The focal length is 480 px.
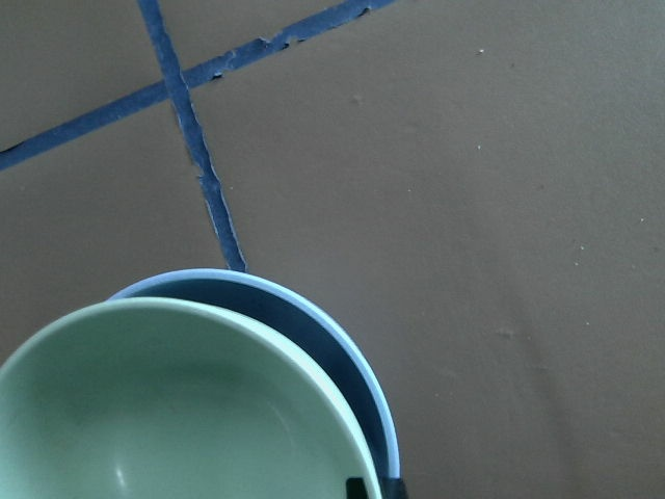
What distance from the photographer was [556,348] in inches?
8.29

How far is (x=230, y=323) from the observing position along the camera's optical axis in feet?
0.586

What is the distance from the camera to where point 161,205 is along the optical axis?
0.240 meters

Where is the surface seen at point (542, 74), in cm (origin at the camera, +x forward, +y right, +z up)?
(21.3, 9.3, 7.7)

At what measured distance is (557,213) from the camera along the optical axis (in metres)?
0.211

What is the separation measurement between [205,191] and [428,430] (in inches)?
6.10

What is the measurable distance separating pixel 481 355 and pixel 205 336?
121 millimetres

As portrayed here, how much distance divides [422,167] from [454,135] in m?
0.020

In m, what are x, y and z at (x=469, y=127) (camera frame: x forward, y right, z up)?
(0.217, 0.061, 0.054)

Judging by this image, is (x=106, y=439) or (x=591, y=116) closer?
(x=106, y=439)

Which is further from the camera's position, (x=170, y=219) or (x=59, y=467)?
(x=170, y=219)

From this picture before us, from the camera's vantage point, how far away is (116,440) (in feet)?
0.623

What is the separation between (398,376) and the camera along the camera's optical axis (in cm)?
22.0

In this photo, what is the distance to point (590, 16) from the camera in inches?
8.27

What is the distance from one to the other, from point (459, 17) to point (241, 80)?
0.106 m

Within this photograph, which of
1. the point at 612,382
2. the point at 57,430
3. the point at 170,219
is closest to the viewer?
the point at 57,430

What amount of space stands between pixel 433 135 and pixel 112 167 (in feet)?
0.526

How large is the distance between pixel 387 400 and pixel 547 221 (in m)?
0.107

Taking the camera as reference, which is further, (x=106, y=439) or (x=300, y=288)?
(x=300, y=288)

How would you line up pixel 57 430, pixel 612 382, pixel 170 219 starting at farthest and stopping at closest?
pixel 170 219, pixel 612 382, pixel 57 430

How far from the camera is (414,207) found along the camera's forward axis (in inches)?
8.67

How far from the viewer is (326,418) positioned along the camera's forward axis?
181 mm

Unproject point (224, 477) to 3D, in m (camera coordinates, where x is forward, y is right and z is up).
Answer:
(0.190, -0.043, -0.091)
